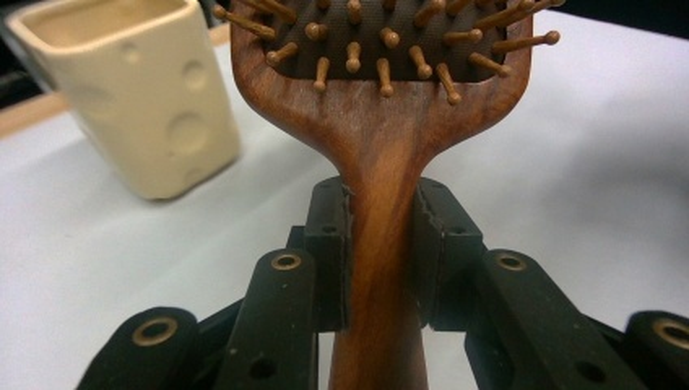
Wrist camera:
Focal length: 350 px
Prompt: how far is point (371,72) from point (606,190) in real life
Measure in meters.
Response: About 0.237 m.

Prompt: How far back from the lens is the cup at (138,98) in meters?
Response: Somewhere near 0.189 m.

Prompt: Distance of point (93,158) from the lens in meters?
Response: I'd estimate 0.283 m.

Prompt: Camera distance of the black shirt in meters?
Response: I can't see the black shirt here.

